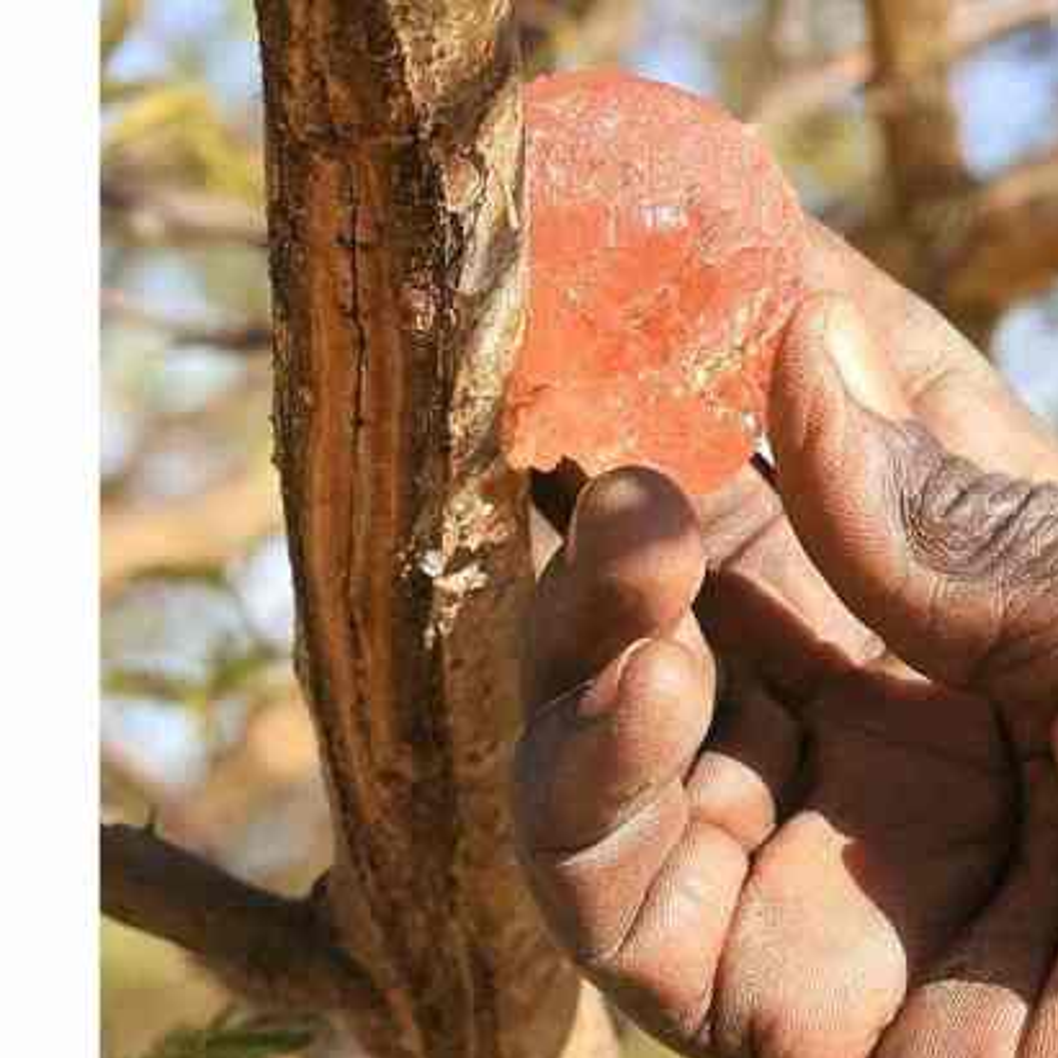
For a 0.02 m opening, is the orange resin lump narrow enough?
no
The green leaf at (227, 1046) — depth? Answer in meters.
0.537 m
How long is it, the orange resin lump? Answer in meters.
0.054 m
